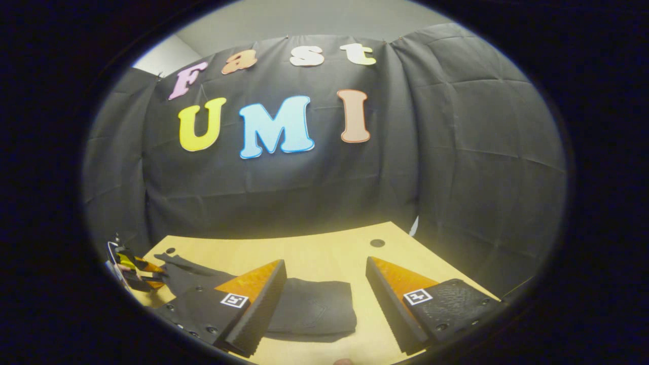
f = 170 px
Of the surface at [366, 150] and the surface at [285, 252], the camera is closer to the surface at [285, 252].
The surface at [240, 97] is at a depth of 26.7 in.
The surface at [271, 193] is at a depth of 29.8 in.
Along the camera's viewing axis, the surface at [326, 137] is 29.5 in out.
